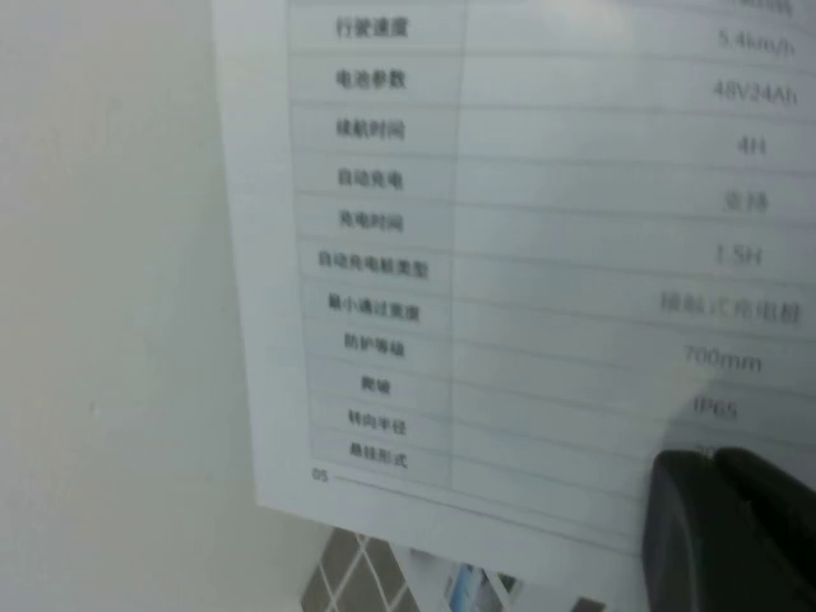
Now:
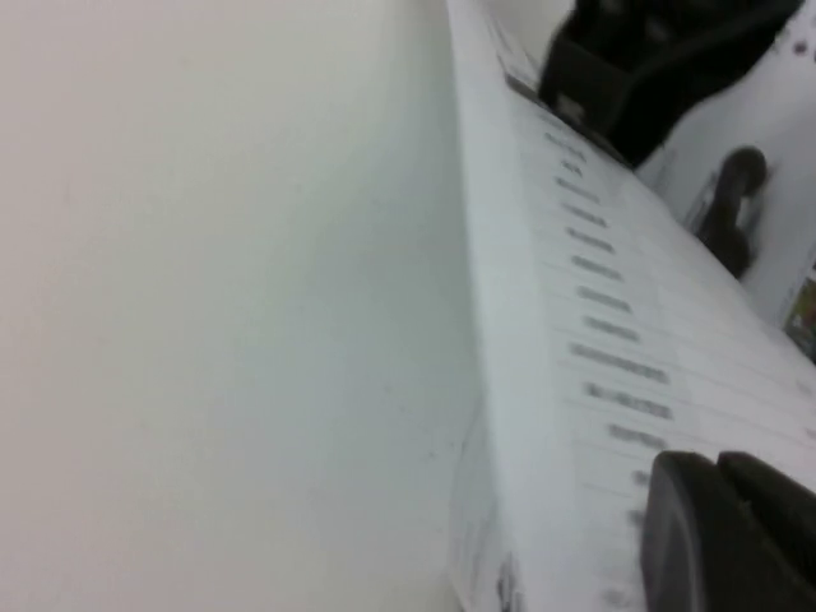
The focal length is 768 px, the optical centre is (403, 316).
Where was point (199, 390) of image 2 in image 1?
out of view
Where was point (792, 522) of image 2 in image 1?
on the gripper
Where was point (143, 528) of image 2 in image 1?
out of view
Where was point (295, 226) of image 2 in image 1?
out of view
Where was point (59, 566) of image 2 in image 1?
out of view
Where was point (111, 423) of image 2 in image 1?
out of view
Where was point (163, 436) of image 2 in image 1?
out of view
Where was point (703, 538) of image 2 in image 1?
on the gripper
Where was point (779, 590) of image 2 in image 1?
on the gripper
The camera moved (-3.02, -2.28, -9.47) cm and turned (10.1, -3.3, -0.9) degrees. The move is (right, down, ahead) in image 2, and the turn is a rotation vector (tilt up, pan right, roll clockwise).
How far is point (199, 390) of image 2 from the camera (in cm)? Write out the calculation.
In image 1: out of view, so can't triangulate
Estimated depth ≈ 36.0 cm
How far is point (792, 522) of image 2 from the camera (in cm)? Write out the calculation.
In image 1: it moves with the camera, so can't triangulate
Estimated depth ≈ 9.0 cm
